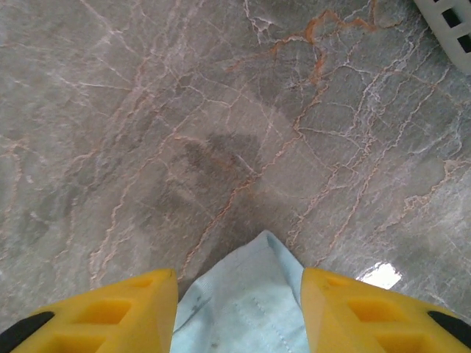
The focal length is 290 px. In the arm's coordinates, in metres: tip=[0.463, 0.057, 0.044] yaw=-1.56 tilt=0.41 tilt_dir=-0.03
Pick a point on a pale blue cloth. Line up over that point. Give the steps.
Pale blue cloth: pixel (241, 308)
Where the gripper would land: (238, 255)
Gap right in the picture ≈ 0.002 m
Gap up in the picture ≈ -0.023 m
Picture right, in the arm's axes = (cos(yaw), sin(yaw)) = (cos(-1.56), sin(-1.56)) = (0.011, -1.000)
Picture up, in the arm's axes = (-sin(yaw), cos(yaw)) = (1.000, 0.011)
Move = gap right · picture right + gap up · picture up = 0.002 · (0.011, -1.000) + (-0.023) · (1.000, 0.011) = (-0.023, -0.002) m
Goal = tip + move = (0.463, 0.057) + (-0.023, -0.002) = (0.440, 0.055) m
Distance to move = √((-0.023)² + (-0.002)²) = 0.023 m
Lined up before moving (within 0.02 m)? 0.023 ≥ 0.02, so no
